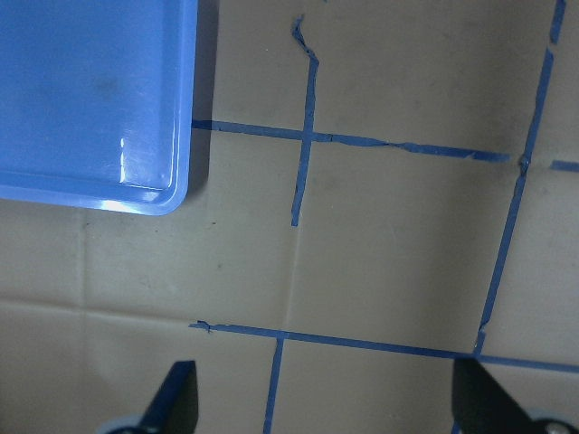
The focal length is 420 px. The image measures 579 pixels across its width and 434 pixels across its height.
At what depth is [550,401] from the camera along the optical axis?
20.70 inches

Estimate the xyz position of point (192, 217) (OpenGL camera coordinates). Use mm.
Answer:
(-118, -4, -481)

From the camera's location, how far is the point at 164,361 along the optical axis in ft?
1.730

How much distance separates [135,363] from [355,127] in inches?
15.63

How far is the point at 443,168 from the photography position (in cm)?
45.9

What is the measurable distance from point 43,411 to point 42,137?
0.363 meters

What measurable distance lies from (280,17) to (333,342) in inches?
14.73

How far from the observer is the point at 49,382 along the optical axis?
540 mm

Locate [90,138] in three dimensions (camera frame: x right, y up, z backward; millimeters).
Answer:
(-225, 83, -460)

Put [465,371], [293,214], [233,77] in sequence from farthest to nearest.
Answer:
[293,214]
[233,77]
[465,371]

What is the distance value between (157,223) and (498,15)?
426 mm

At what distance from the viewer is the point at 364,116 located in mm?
448

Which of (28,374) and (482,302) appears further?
(28,374)

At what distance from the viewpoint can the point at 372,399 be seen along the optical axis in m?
0.531

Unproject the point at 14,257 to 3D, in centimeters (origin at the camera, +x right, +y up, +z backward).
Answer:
(-33.7, -5.2, -49.9)

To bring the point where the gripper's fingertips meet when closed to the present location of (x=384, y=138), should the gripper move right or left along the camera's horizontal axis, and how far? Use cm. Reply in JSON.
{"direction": "right", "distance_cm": 8.6}

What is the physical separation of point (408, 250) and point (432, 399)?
20.3cm

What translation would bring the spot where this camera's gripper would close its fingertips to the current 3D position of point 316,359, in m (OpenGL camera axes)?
(0.015, -0.121, -0.360)

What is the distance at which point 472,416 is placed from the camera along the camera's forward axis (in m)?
0.129

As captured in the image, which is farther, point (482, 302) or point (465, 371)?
point (482, 302)

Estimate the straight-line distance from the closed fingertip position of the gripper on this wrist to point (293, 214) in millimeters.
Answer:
323

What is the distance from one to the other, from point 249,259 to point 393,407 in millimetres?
267

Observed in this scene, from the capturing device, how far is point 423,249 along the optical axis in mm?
482

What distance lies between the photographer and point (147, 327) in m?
0.517

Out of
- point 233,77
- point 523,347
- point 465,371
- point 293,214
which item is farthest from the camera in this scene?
point 523,347

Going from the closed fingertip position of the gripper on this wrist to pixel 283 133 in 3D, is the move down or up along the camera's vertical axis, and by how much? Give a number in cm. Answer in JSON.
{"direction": "up", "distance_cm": 14.8}

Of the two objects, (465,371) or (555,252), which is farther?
(555,252)
